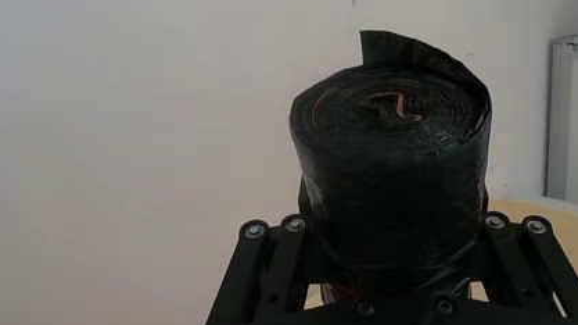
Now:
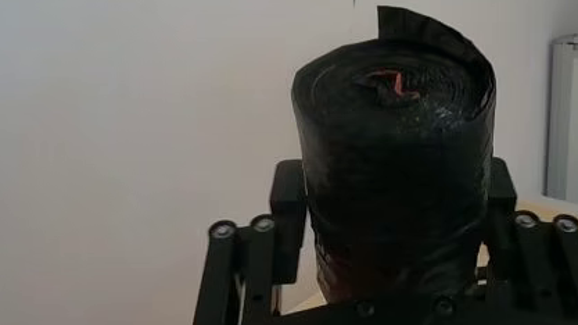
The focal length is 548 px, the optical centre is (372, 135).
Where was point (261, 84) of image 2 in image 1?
[261, 85]
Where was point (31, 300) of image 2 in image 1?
[32, 301]
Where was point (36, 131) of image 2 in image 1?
[37, 132]
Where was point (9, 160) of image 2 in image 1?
[9, 161]
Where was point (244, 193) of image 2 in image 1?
[244, 194]
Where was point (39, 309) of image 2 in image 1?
[40, 309]
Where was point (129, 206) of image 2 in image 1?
[129, 207]
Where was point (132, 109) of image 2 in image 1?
[132, 110]
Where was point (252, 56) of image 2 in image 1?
[252, 57]
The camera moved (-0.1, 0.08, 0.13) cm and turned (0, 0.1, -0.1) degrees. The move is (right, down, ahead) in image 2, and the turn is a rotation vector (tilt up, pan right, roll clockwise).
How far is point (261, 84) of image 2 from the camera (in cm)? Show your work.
Same point in image 1: (261, 85)
Lens distortion: small
Corrected for the turn = (261, 85) rotated by (0, -0.1, 0.1) degrees = (260, 85)
Disparity in x = 260 - 261 = -1 px, too small to triangulate
Depth by eye ≈ 44.1 cm
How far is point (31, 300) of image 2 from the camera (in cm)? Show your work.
Same point in image 1: (32, 301)
Lens distortion: small
Corrected for the turn = (32, 301) rotated by (0, -0.1, 0.1) degrees = (30, 301)
Disparity in x = 30 - 31 = -1 px, too small to triangulate
Depth by eye ≈ 33.5 cm
